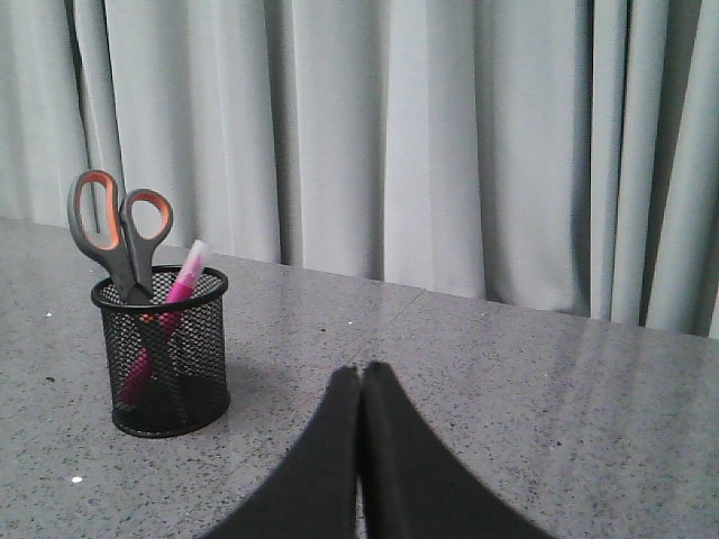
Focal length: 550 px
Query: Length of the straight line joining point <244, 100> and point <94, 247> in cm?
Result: 37.4 centimeters
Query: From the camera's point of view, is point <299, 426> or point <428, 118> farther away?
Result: point <428, 118>
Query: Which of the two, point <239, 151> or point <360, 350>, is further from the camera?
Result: point <239, 151>
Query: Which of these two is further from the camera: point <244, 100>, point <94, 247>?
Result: point <244, 100>
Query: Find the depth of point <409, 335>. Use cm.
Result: 54.8 centimeters
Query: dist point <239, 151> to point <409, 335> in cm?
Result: 35.2 centimeters
